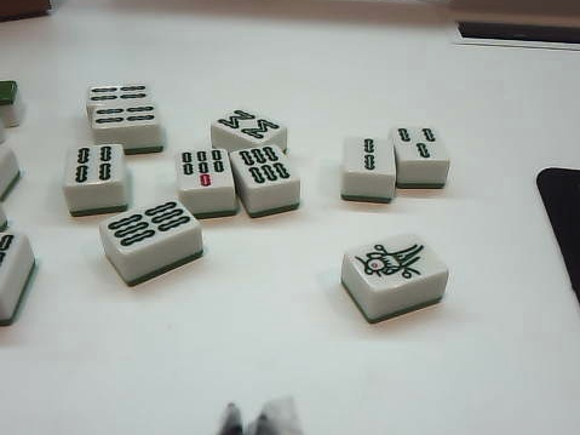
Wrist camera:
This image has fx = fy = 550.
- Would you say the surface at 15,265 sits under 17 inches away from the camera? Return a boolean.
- True
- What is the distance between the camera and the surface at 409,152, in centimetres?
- About 35.0 centimetres
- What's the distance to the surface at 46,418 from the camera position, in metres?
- About 0.223 metres
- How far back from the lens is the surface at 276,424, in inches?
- About 8.8 inches
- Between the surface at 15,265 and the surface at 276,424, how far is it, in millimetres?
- About 144 millimetres
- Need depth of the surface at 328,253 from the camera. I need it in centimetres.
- About 30.3 centimetres
